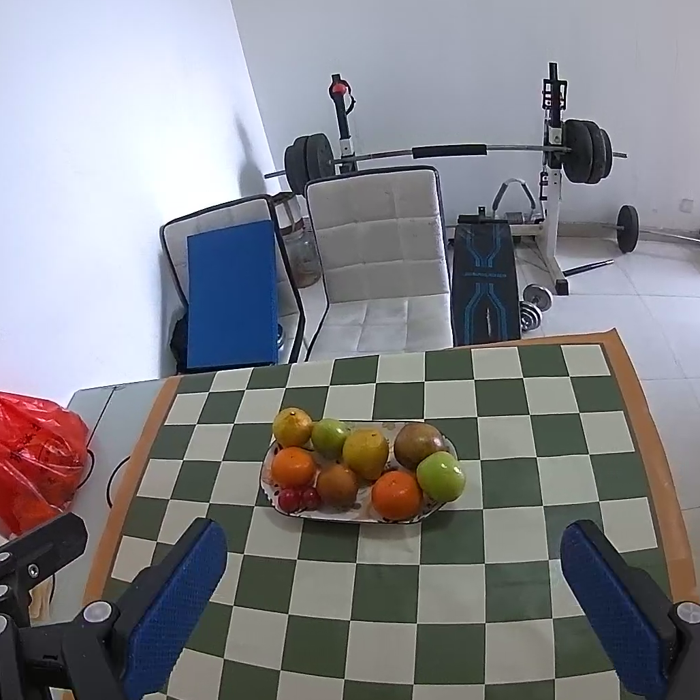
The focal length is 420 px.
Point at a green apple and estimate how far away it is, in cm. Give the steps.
Location: (442, 481)
Edge pixels: (428, 455), (453, 500)
Apparent size = √((453 − 428)² + (500 − 455)²) = 51 px
True size ≈ 6.1 cm
Depth = focal length × true size / apparent size = 420 × 6.1 / 51 = 50.2 cm
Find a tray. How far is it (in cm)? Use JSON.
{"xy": [362, 511], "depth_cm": 53.0}
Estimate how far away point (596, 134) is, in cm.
139.5
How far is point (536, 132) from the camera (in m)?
1.776
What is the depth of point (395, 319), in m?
1.259
